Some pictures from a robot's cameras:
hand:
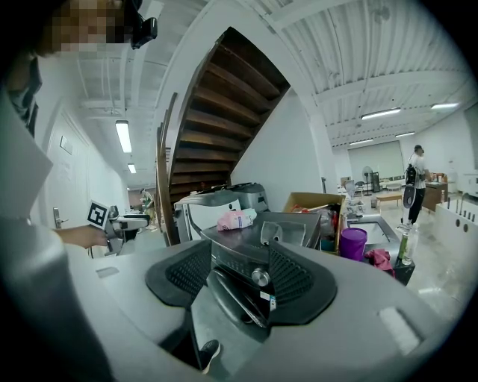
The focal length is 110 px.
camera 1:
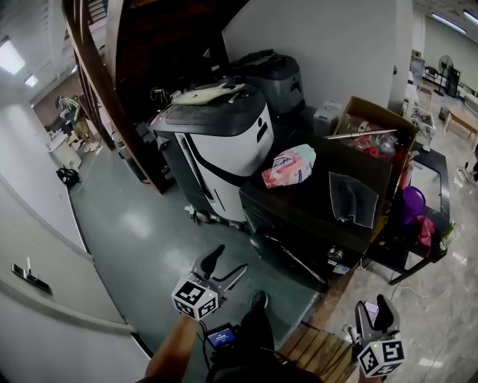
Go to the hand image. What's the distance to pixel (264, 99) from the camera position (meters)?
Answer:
1.41 meters
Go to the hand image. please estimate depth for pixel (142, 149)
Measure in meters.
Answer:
2.54 meters
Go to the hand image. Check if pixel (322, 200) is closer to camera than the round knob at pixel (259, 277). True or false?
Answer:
False
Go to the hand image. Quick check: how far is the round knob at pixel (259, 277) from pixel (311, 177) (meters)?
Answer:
1.49 meters
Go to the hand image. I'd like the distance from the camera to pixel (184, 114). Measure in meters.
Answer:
1.01 meters
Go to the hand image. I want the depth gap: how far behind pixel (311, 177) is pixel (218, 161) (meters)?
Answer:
0.67 meters
